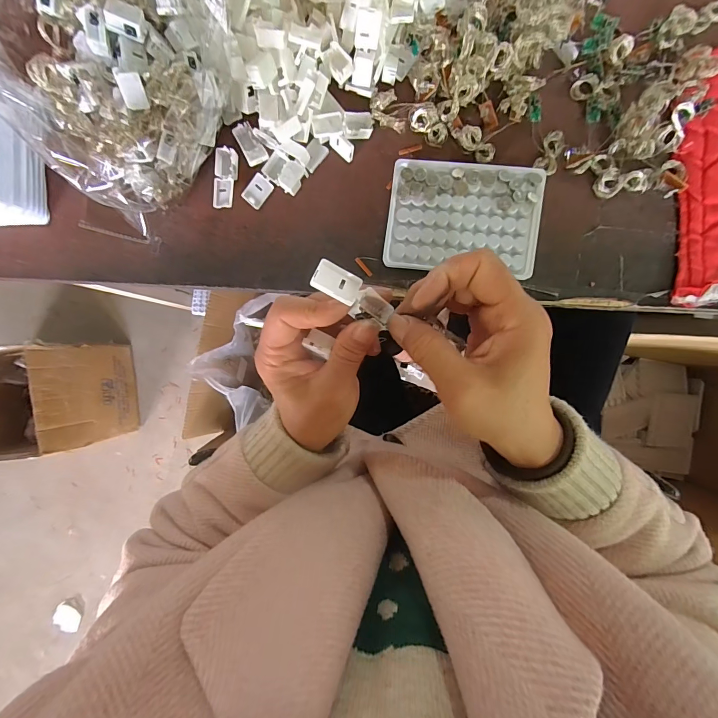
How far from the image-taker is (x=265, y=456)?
0.275 meters

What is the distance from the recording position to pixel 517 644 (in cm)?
15.2

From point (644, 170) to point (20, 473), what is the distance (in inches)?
65.78

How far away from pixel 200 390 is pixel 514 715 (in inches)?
30.18

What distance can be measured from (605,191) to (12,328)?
72.72 inches

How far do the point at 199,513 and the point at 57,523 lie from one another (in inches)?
50.35

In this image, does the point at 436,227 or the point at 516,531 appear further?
the point at 436,227

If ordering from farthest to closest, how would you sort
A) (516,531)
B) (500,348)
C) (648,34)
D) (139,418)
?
1. (139,418)
2. (648,34)
3. (516,531)
4. (500,348)

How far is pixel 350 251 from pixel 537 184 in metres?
0.173

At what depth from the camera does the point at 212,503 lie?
0.297 metres

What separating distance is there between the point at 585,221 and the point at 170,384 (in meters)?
1.161

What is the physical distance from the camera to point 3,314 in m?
1.337

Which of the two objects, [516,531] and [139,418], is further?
[139,418]

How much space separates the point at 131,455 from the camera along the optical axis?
1.136 m

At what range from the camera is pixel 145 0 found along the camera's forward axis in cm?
28.9

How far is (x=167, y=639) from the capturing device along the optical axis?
7.45 inches

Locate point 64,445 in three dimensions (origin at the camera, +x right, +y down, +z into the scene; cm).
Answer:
(-73.1, 21.6, 90.0)

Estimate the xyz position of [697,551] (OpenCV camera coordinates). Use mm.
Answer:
(240, 136, 256)

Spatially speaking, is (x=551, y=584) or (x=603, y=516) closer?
(x=551, y=584)

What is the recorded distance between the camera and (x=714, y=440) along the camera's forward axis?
2.796ft

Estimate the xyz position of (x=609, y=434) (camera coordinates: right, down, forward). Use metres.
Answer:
(0.640, 0.194, 0.925)

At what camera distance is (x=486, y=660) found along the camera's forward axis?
0.151 meters

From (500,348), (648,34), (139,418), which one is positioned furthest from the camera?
(139,418)
